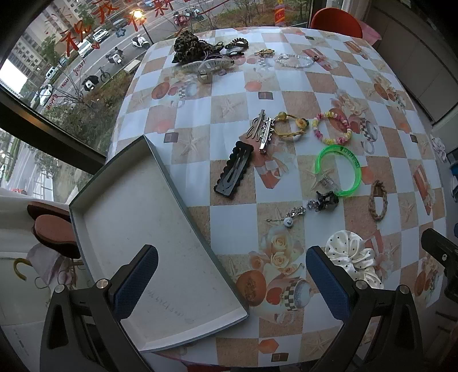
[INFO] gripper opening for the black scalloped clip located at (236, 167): 1 in
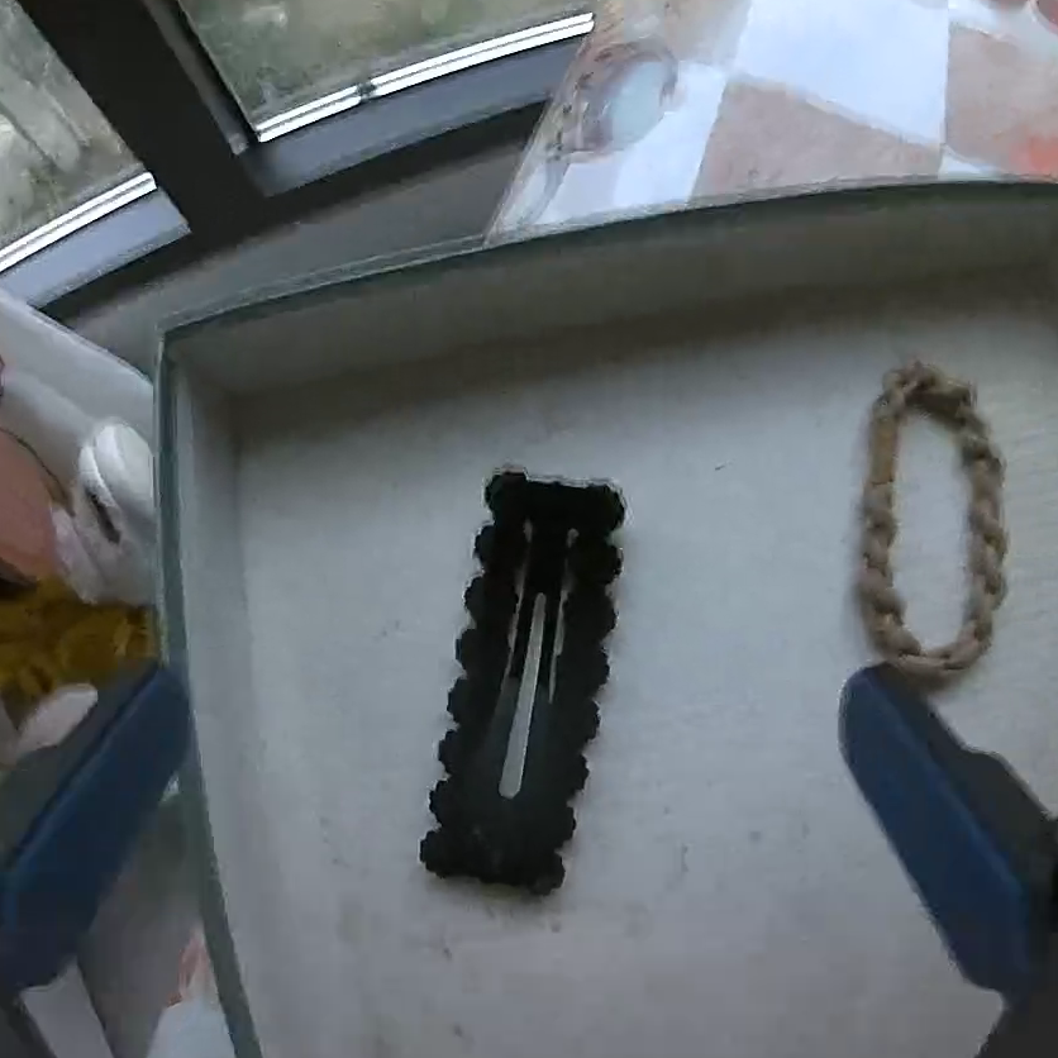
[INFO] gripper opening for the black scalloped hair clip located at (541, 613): 1 in
